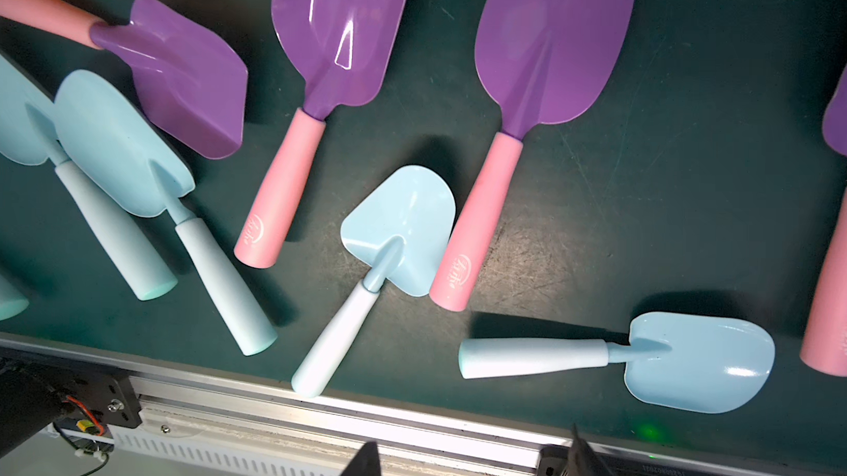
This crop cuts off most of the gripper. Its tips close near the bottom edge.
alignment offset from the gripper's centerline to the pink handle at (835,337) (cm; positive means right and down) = [21, 3]
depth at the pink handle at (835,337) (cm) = 20
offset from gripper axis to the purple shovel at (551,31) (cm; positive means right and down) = [4, -11]
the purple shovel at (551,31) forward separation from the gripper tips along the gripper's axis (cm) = 15
